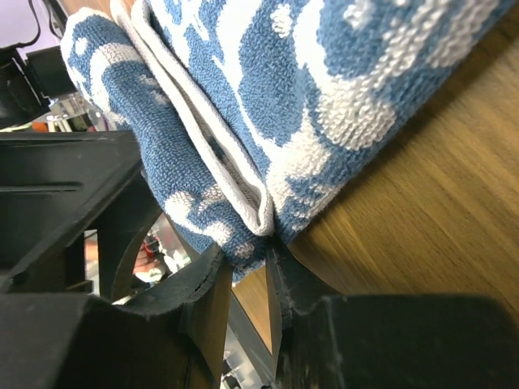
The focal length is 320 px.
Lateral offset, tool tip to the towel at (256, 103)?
0.4 centimetres right
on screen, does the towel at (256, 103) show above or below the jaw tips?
above
